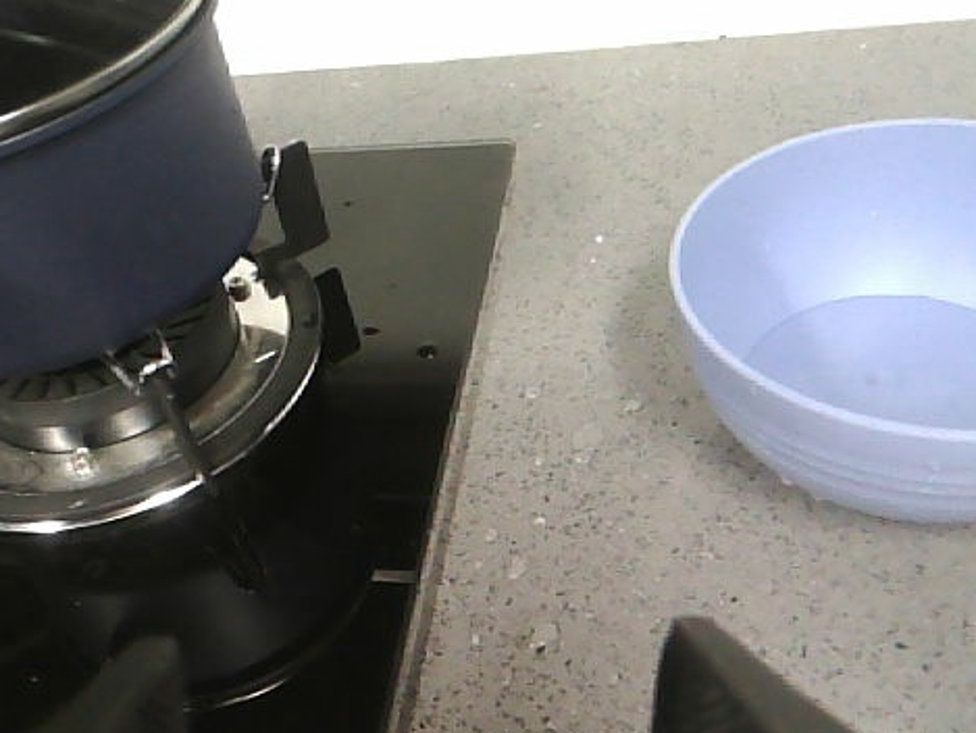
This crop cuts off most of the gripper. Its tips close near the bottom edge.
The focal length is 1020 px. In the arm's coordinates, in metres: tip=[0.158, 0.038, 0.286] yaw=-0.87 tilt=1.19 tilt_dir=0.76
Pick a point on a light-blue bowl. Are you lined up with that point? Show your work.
Light-blue bowl: at (895, 321)
Where the gripper would land if lowered straight down: below the image
Offset right in the image ≈ 0.152 m
Offset up in the image ≈ 0.230 m
Image right, in the arm's axes = (cos(yaw), sin(yaw)) = (cos(-0.87), sin(-0.87)) = (0.645, -0.764)
Image up, in the arm's axes = (-sin(yaw), cos(yaw)) = (0.764, 0.645)
Move = offset right · image right + offset up · image up = 0.152 · (0.645, -0.764) + 0.230 · (0.764, 0.645) = (0.274, 0.032) m
Target = tip + move = (0.158, 0.038) + (0.274, 0.032) = (0.432, 0.070) m
Distance to move = √(0.274² + 0.032²) = 0.276 m
Lined up (within 0.02 m)? 0.276 ≥ 0.02, so no
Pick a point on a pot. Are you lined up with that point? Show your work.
Pot: at (21, 196)
Where the gripper would land if lowered straight down: below the image
Offset right in the image ≈ -0.115 m
Offset up in the image ≈ 0.194 m
Image right, in the arm's axes = (cos(yaw), sin(yaw)) = (cos(-0.87), sin(-0.87)) = (0.645, -0.764)
Image up, in the arm's axes = (-sin(yaw), cos(yaw)) = (0.764, 0.645)
Move = offset right · image right + offset up · image up = -0.115 · (0.645, -0.764) + 0.194 · (0.764, 0.645) = (0.074, 0.213) m
Target = tip + move = (0.158, 0.038) + (0.074, 0.213) = (0.232, 0.251) m
Distance to move = √(0.074² + 0.213²) = 0.225 m
Lined up (within 0.02 m)? 0.225 ≥ 0.02, so no
